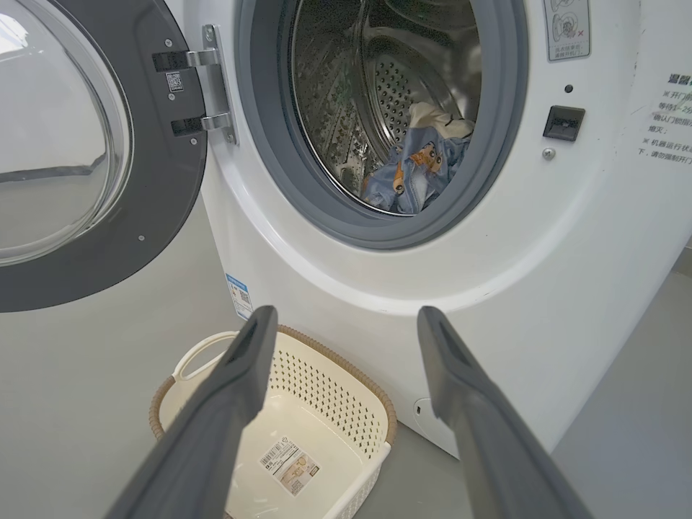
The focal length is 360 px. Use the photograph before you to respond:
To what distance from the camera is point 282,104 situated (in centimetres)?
44.3

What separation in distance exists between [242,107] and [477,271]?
32.5 centimetres

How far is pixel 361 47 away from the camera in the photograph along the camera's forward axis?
0.588m

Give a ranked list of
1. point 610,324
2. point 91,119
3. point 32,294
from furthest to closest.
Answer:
point 32,294, point 91,119, point 610,324

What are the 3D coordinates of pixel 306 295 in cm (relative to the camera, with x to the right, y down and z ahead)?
(-5.7, 5.0, 50.3)

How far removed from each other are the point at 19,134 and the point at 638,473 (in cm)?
81.6

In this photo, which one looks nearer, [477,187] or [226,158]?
[477,187]

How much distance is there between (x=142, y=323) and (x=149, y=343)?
67mm

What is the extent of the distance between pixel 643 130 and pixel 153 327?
0.778 m

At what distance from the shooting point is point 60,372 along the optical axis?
608 millimetres

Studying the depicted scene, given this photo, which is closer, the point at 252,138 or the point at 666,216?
the point at 666,216

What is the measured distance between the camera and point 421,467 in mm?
473

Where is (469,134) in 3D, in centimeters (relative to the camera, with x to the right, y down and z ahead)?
(15.4, -15.7, 44.6)

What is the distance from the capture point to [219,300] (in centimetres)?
76.3

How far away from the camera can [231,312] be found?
73.3 centimetres

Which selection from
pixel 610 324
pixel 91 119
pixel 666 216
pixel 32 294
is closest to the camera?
pixel 666 216

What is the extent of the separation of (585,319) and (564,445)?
329mm

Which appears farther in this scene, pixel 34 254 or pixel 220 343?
pixel 220 343

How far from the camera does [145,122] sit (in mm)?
380

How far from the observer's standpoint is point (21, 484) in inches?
17.68

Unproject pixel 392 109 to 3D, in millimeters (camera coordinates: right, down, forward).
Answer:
(77, -255, 598)

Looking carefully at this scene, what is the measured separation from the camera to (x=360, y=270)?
0.430 metres

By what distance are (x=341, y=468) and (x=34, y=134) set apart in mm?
523
